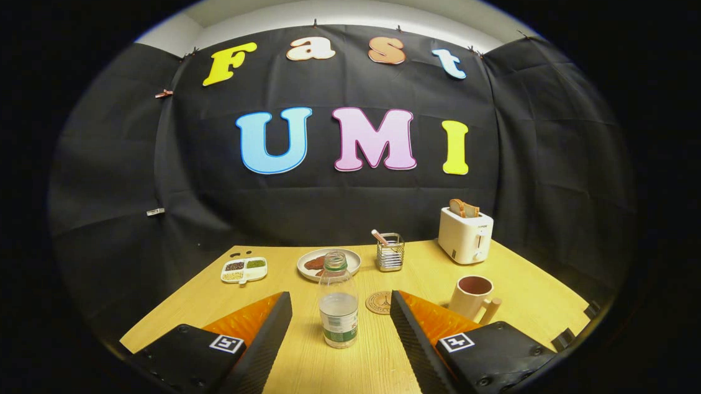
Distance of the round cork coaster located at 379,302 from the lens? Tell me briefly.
Approximately 394 mm.
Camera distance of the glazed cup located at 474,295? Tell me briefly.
Around 263 mm.
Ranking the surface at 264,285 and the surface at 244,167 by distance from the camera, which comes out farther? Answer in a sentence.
The surface at 244,167 lies farther out.
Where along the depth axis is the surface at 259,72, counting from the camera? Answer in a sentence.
I'd estimate 695 mm.
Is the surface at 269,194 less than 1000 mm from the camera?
yes
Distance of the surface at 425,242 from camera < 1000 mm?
yes
